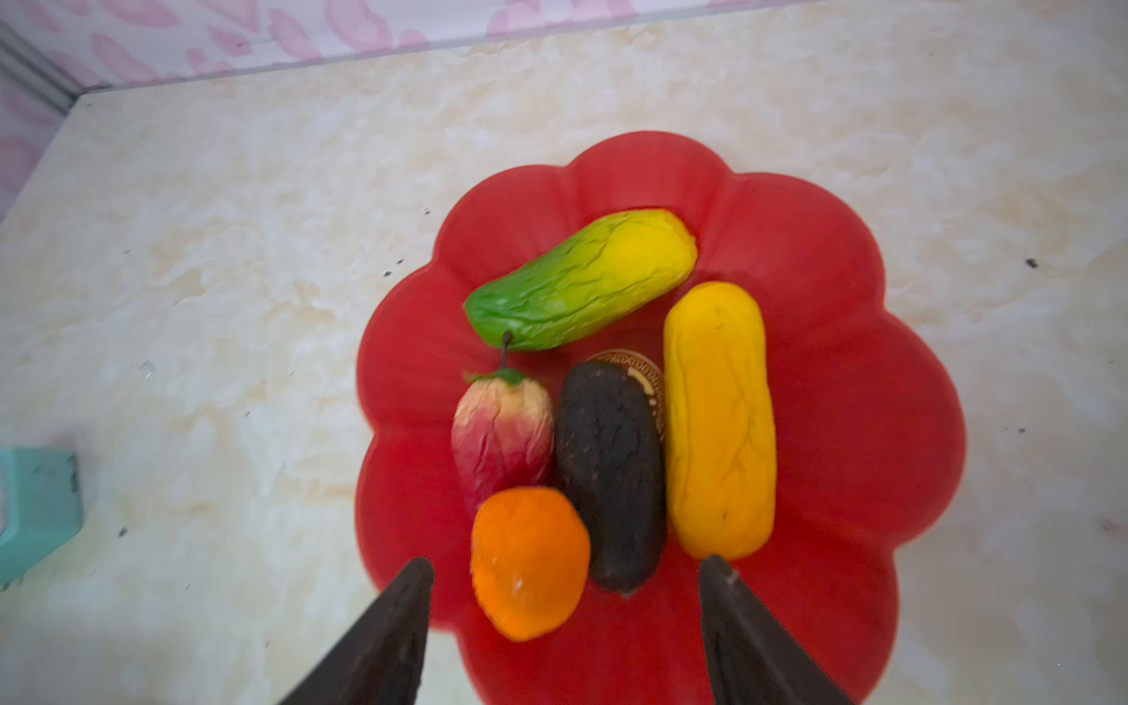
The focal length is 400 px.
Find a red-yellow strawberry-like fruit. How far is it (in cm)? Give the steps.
Pixel: (503, 415)
Edge pixels: (451, 440), (552, 409)
Size in the image = sqrt((552 - 451)^2 + (440 - 409)^2) = 106 px
True size ≈ 4.8 cm
Distance = focal length * true size / size in the image = 400 * 4.8 / 106 = 18.1 cm
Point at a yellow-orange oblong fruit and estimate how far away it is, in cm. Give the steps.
Pixel: (718, 400)
Edge pixels: (666, 422), (773, 420)
Size in the image = sqrt((773 - 666)^2 + (422 - 420)^2) = 107 px
True size ≈ 4.4 cm
Distance = focal length * true size / size in the image = 400 * 4.4 / 107 = 16.4 cm
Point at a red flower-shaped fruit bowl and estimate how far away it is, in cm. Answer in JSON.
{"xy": [863, 392], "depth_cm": 16.5}
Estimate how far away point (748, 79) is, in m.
0.276
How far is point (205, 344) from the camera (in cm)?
28.9
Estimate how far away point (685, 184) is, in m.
0.208
